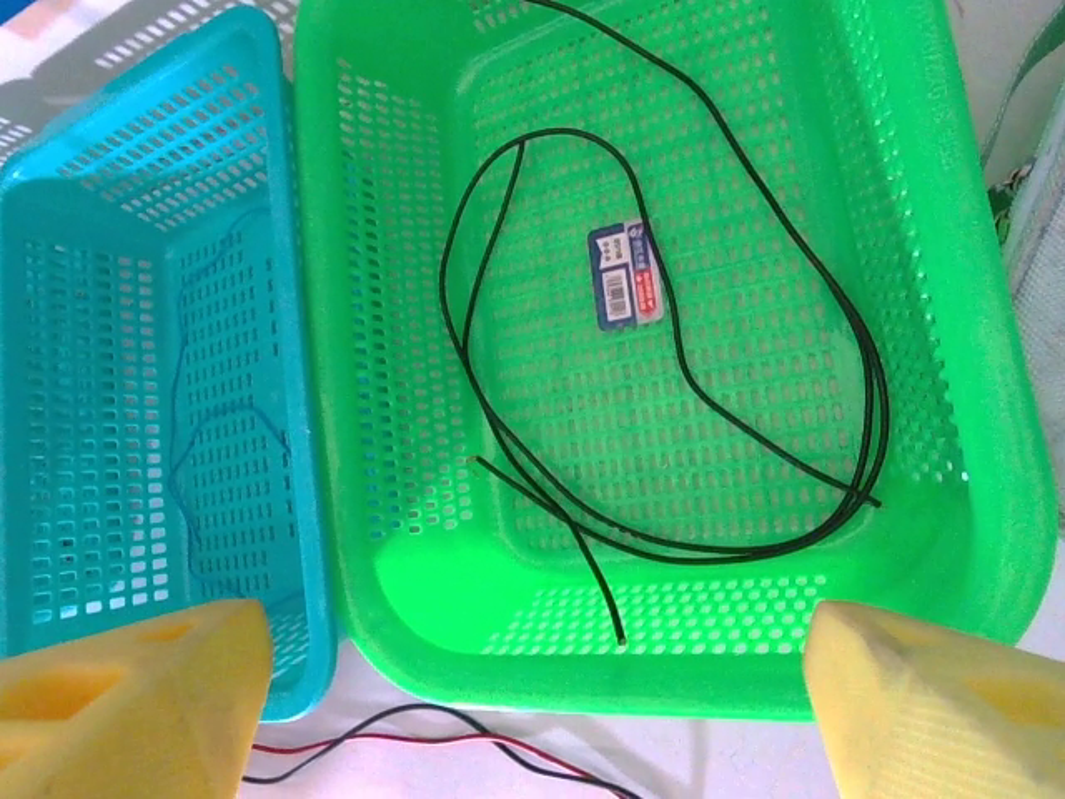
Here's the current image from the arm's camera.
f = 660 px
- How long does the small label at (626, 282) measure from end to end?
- 5.5 centimetres
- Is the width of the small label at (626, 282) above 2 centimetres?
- Yes
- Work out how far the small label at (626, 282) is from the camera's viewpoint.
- 33.5 centimetres
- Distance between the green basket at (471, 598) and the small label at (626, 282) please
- 17.4 centimetres
